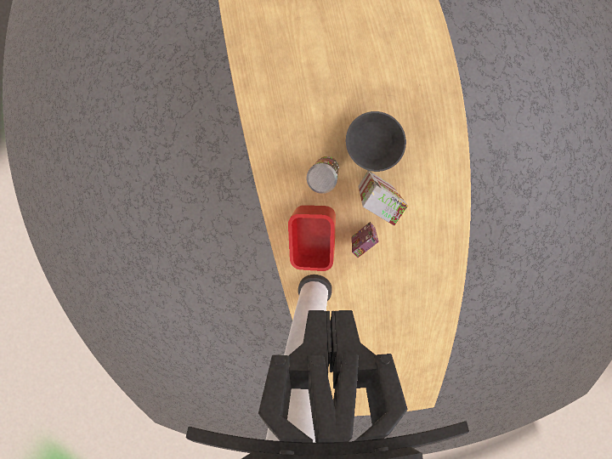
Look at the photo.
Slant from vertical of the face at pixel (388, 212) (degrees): 90°
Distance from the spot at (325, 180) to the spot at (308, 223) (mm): 185 mm
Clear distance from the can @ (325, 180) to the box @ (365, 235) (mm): 132 mm
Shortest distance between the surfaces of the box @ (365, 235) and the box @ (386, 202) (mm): 57 mm
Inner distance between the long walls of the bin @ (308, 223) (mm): 83 mm
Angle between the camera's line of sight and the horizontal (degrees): 66°
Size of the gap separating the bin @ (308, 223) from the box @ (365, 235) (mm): 39 mm
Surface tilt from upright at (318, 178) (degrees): 90°
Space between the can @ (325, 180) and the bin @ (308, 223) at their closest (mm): 61 mm
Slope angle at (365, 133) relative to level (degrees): 0°
